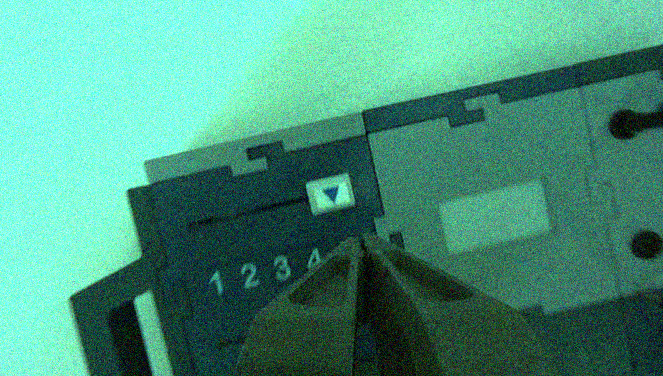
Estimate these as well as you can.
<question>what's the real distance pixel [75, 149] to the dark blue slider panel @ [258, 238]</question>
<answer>approximately 16.1 cm</answer>
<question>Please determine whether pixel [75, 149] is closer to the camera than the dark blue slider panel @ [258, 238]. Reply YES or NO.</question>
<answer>NO</answer>
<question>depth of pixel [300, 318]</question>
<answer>approximately 8.2 cm</answer>
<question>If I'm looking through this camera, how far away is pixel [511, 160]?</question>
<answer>approximately 19.5 cm</answer>
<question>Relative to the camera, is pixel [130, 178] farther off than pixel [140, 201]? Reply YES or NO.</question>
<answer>YES</answer>
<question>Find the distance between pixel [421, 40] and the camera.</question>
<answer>approximately 27.4 cm</answer>
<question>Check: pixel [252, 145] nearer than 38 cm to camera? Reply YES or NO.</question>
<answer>YES</answer>
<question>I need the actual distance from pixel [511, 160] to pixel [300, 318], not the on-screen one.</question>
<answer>approximately 14.7 cm</answer>
